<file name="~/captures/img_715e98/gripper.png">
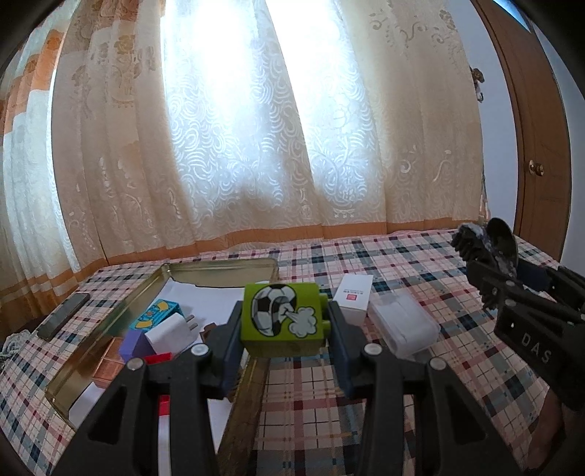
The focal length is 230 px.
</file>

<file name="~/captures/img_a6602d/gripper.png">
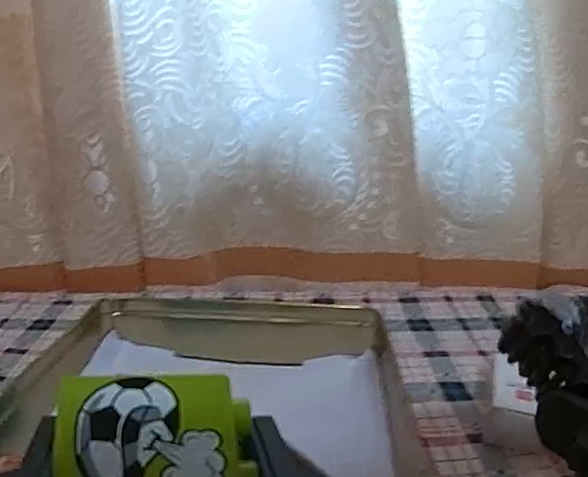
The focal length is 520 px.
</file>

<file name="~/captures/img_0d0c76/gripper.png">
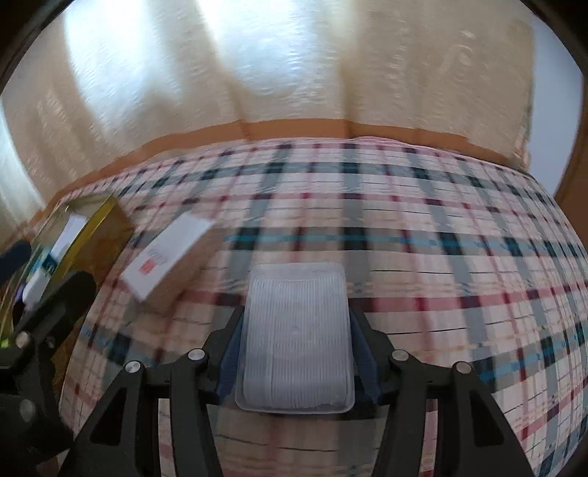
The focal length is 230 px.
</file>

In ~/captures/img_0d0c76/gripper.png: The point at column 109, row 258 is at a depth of 17cm.
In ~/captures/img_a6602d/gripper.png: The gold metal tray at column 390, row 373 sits 31cm from the camera.
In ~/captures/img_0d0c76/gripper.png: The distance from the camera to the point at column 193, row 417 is 5cm.
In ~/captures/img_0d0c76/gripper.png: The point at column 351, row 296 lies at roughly 14cm from the camera.
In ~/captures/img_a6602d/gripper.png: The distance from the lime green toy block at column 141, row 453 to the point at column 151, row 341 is 27cm.
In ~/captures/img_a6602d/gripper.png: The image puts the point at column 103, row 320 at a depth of 34cm.
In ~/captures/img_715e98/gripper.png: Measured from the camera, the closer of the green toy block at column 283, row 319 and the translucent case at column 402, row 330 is the green toy block.
